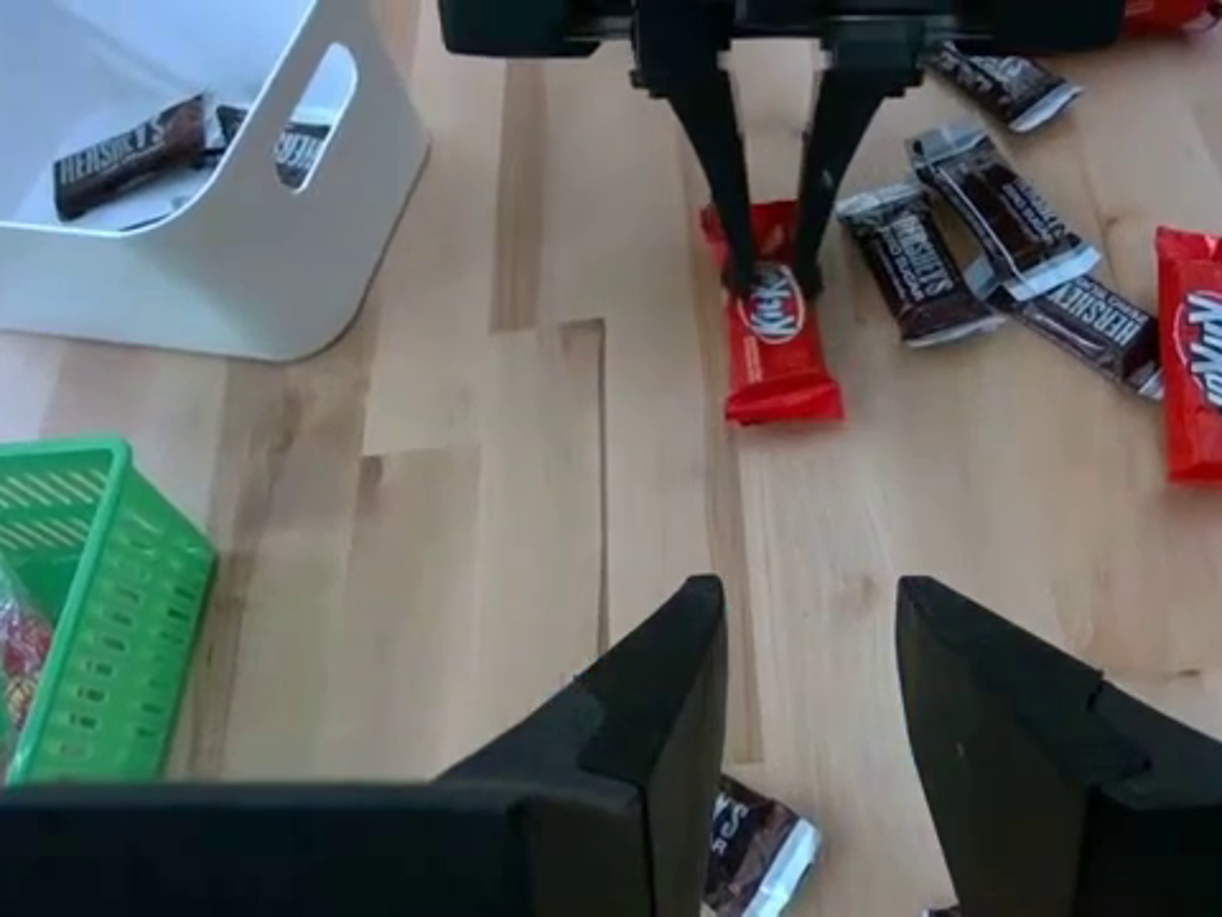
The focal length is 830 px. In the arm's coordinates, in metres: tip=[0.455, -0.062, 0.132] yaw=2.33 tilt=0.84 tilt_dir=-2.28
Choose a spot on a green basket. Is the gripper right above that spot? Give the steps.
Green basket: pixel (110, 556)
Spot straight below the gripper: (835, 759)
Offset right in the picture: about -0.192 m
Offset up in the picture: about 0.049 m
Picture right, in the arm's axes = (cos(yaw), sin(yaw)) = (cos(2.33), sin(2.33)) = (-0.688, 0.725)
Picture up, in the arm's axes = (-sin(yaw), cos(yaw)) = (-0.725, -0.688)
Move = offset right * picture right + offset up * picture up = -0.192 * (-0.688, 0.725) + 0.049 * (-0.725, -0.688) = (0.097, -0.173) m
Target = tip + move = (0.455, -0.062) + (0.097, -0.173) = (0.552, -0.235) m
Distance to move = sqrt(0.097^2 + (-0.173)^2) = 0.198 m
Lined up (within 0.02 m)? 0.198 >= 0.02, so no
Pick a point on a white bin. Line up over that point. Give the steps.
White bin: pixel (235, 281)
Spot straight below the gripper: (835, 759)
Offset right in the picture: about -0.180 m
Offset up in the picture: about 0.139 m
Picture right, in the arm's axes = (cos(yaw), sin(yaw)) = (cos(2.33), sin(2.33)) = (-0.688, 0.725)
Picture up, in the arm's axes = (-sin(yaw), cos(yaw)) = (-0.725, -0.688)
Move = offset right * picture right + offset up * picture up = -0.180 * (-0.688, 0.725) + 0.139 * (-0.725, -0.688) = (0.023, -0.226) m
Target = tip + move = (0.455, -0.062) + (0.023, -0.226) = (0.478, -0.288) m
Distance to move = sqrt(0.023^2 + (-0.226)^2) = 0.227 m
Lined up before moving (within 0.02 m)? 0.227 >= 0.02, so no
